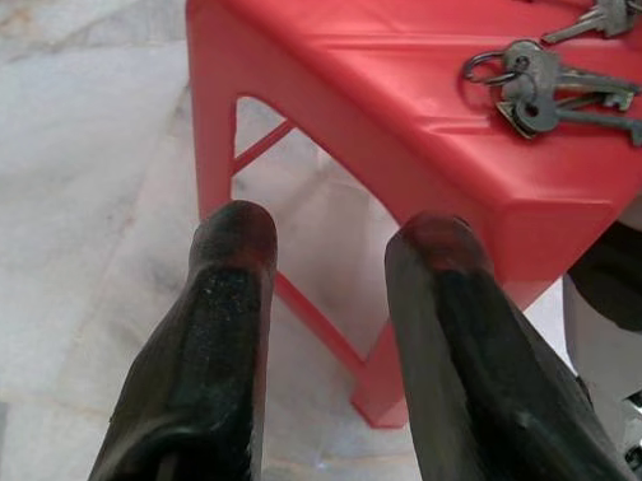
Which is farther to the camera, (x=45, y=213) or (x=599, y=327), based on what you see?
(x=45, y=213)

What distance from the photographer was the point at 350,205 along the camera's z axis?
0.707 m

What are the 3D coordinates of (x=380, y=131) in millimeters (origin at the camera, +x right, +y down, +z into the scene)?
(28, -51, 240)

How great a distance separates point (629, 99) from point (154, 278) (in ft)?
1.838

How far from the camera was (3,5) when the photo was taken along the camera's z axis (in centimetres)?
81.4

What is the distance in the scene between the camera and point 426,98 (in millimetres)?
235

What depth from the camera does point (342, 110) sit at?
0.251m

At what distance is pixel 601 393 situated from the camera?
0.456m

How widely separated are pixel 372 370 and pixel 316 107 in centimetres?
30.0

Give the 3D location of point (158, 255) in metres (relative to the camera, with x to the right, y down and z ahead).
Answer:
(-0.213, 0.020, 0.667)

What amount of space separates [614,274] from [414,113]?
21.6cm

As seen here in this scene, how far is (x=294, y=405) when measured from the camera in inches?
23.80

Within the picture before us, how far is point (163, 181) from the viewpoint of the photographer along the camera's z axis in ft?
2.344

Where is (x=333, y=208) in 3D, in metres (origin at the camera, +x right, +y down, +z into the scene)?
(0.016, -0.044, 0.704)

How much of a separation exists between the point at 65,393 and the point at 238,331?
2.057ft

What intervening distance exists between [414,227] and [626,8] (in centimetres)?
24.1

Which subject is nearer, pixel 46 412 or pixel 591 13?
pixel 591 13

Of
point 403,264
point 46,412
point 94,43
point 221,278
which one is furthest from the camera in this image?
point 94,43

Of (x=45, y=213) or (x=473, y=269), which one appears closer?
(x=473, y=269)

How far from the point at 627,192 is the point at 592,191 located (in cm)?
1.7

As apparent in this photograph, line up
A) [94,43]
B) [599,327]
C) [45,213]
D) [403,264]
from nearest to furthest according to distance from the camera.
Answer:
[403,264]
[599,327]
[45,213]
[94,43]

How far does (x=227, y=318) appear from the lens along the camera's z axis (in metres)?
0.063

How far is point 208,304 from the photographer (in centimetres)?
6.5
